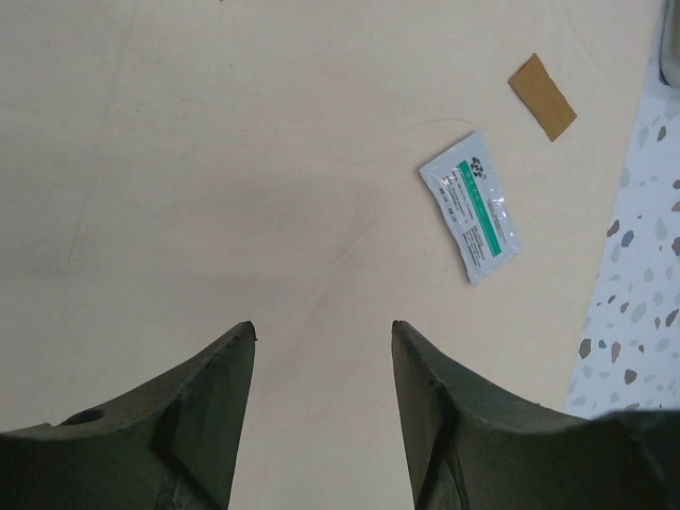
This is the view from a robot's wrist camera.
* **deeper of pixel column 265, row 74 and pixel column 551, row 68:** pixel column 551, row 68
* **pixel column 403, row 155 distance from pixel column 143, row 413 (inches):** 8.2
* **pixel column 143, row 413 or pixel column 616, row 148 nearer camera:** pixel column 143, row 413
* **pixel column 1, row 197 distance to camera (inches):** 7.2
* **pixel column 403, row 155 distance from viewpoint (inches):** 9.7
